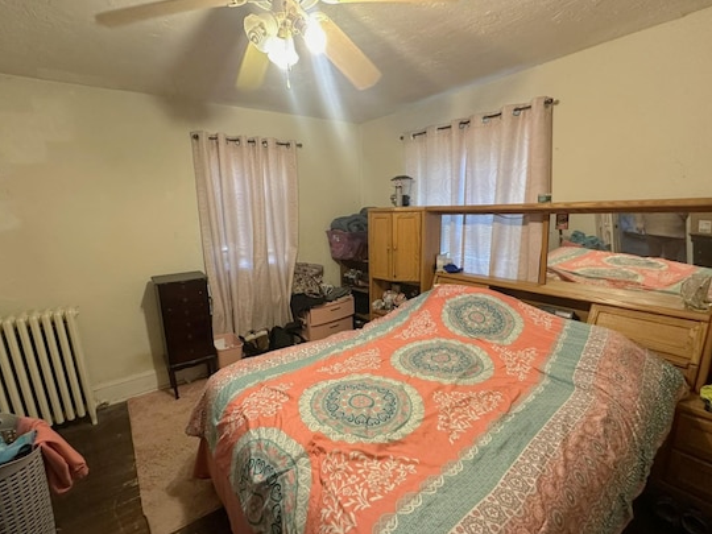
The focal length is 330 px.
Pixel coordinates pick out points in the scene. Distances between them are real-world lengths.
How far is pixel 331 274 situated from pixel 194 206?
158 cm

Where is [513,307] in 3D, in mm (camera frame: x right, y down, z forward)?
(967, 261, 2100)

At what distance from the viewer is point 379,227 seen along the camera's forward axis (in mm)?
2998

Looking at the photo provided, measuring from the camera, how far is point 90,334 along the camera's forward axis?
2.49m

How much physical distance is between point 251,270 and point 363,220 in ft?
4.08

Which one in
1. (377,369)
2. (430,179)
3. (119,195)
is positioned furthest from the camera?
(430,179)

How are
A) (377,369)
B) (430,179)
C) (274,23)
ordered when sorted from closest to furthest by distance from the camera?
1. (274,23)
2. (377,369)
3. (430,179)

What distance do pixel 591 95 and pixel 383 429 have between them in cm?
228

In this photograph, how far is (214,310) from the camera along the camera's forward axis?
2993 mm

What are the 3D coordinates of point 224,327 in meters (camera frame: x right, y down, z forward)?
(-1.24, 0.58, 3.05)

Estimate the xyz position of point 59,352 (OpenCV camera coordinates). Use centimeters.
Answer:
(-204, 59, 219)

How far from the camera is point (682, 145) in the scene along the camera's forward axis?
1856mm

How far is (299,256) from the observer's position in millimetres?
3540

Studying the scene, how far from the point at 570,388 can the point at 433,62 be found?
6.66 ft

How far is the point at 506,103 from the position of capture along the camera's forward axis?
2502 mm

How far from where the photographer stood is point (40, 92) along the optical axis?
2192mm

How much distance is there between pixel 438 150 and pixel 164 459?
120 inches

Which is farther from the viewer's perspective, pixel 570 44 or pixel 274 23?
pixel 570 44

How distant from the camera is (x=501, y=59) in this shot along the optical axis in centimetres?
223

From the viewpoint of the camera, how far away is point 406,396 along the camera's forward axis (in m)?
1.46

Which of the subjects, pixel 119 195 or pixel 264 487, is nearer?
pixel 264 487

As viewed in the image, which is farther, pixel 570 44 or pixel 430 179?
pixel 430 179

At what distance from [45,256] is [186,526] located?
6.75 ft
